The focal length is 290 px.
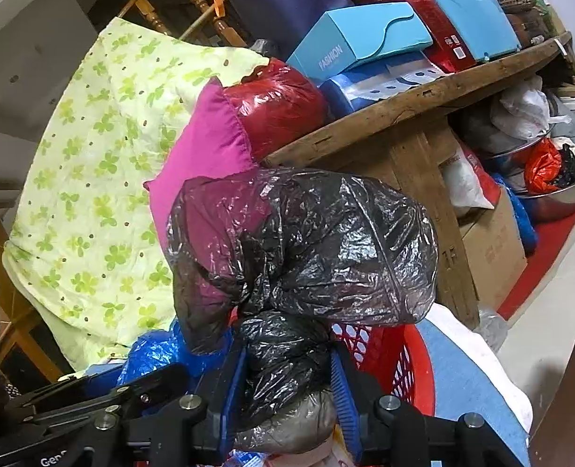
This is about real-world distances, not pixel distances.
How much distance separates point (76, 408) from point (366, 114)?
452mm

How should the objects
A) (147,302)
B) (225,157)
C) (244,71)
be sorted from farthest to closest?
1. (147,302)
2. (244,71)
3. (225,157)

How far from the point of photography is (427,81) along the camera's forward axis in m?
0.430

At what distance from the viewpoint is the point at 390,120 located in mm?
402

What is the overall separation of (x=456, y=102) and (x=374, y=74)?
0.177m

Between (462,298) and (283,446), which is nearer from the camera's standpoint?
(283,446)

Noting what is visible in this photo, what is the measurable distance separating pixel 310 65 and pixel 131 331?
98.0cm

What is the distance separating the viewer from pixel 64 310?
0.871 m

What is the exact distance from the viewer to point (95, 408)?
9.5 centimetres

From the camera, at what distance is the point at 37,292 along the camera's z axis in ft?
2.827

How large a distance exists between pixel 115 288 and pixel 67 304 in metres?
0.235

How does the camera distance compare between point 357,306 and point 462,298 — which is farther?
point 462,298

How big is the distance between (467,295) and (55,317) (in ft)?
4.919

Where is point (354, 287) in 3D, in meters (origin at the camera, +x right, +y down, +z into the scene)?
(0.024, 0.019, 0.101)

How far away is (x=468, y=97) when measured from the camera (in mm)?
465

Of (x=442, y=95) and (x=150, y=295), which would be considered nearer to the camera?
(x=442, y=95)

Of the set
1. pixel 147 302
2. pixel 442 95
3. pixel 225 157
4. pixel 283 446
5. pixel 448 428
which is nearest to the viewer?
pixel 448 428

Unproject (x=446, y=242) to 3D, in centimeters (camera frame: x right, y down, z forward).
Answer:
(30.1, 1.0, 49.1)

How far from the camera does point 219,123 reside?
0.317 meters

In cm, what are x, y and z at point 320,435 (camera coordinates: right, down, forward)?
(1.4, 8.1, 9.5)

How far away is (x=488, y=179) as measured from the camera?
58.5cm

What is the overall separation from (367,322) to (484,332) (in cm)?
64.7

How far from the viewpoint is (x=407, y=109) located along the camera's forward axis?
40.7 centimetres
